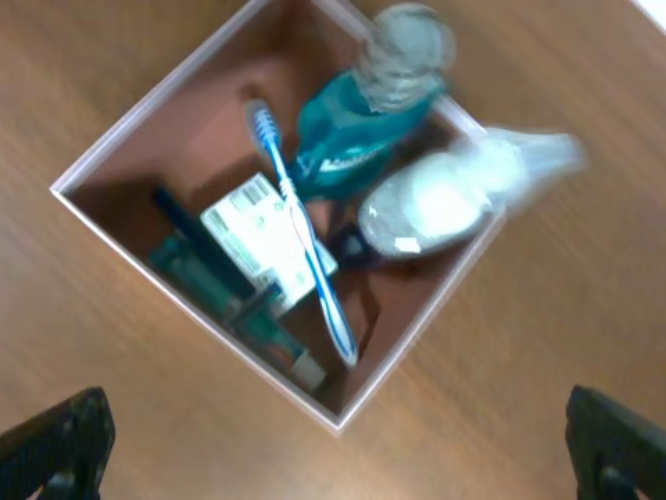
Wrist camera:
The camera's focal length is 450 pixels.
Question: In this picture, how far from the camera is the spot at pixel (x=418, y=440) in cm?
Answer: about 33.5 centimeters

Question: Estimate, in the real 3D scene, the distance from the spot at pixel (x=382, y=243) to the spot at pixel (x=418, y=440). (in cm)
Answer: about 17.3 centimeters

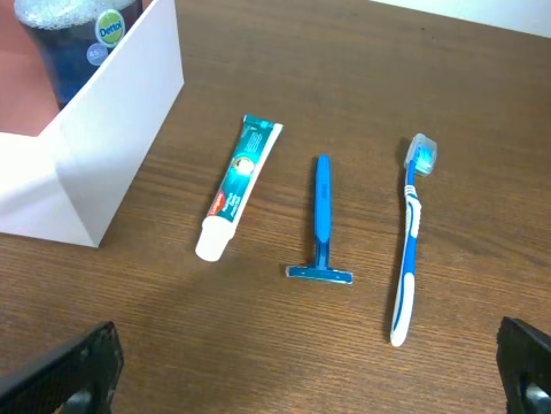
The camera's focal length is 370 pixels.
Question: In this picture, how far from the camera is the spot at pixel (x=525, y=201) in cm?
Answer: about 30.3 centimeters

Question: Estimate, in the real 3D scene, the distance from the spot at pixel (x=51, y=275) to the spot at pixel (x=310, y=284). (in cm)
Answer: about 15.8 centimeters

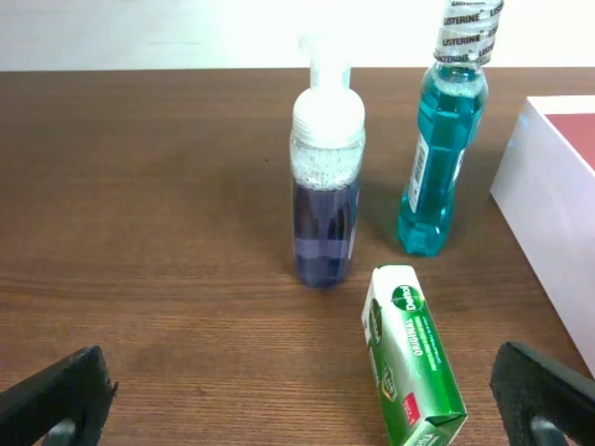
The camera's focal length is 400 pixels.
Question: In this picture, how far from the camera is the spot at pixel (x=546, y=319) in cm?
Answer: about 26.8 centimeters

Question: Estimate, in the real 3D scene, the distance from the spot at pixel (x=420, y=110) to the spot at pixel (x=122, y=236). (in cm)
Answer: about 25.4 centimeters

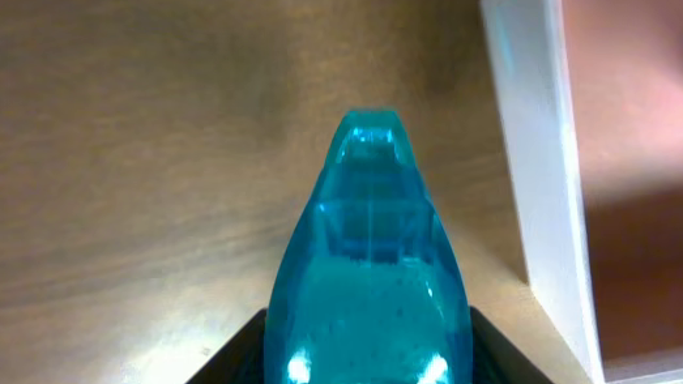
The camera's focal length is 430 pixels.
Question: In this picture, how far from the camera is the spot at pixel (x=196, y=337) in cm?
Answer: about 31.1 centimeters

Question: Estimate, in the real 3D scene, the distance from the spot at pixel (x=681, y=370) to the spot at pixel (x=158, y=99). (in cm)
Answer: about 31.0 centimeters

